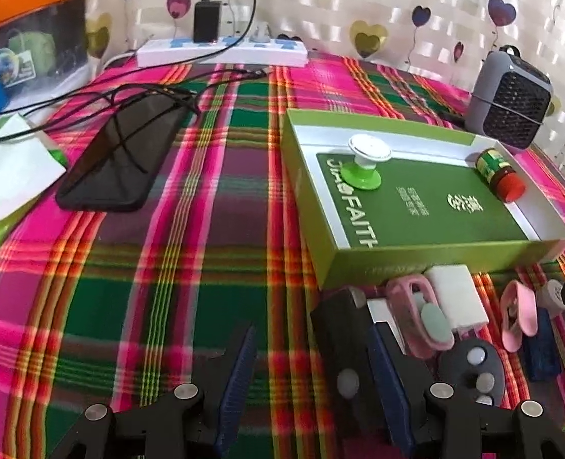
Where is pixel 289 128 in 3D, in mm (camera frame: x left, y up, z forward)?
(-4, 75, 225)

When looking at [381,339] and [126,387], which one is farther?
[126,387]

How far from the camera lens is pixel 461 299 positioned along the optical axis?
6.00 inches

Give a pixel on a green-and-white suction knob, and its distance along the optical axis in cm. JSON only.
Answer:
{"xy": [364, 164], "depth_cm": 22.2}

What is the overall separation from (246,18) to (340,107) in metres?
0.29

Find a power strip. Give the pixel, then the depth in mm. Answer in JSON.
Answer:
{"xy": [223, 57], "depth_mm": 400}

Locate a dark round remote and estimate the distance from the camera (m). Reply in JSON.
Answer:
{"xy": [475, 364], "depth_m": 0.124}

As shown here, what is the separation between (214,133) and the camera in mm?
264

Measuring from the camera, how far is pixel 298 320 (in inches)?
6.13

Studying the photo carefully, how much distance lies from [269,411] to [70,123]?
324 mm

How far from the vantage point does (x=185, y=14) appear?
43.7 centimetres

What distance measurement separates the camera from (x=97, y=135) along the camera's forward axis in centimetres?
23.4

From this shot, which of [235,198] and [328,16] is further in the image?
[328,16]

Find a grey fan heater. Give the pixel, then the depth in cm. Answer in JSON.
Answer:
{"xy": [508, 96], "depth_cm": 28.5}

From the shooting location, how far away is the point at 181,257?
174mm

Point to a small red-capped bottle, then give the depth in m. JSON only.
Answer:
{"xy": [500, 172], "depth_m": 0.250}

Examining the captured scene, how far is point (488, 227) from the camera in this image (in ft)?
0.74

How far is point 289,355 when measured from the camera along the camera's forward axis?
0.14 meters

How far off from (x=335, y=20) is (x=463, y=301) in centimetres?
50.9

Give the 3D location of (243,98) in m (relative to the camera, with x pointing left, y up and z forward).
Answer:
(0.044, 0.144, 0.322)

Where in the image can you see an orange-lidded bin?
(22, 11)

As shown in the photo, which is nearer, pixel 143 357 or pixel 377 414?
pixel 377 414

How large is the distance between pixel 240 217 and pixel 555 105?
0.81m
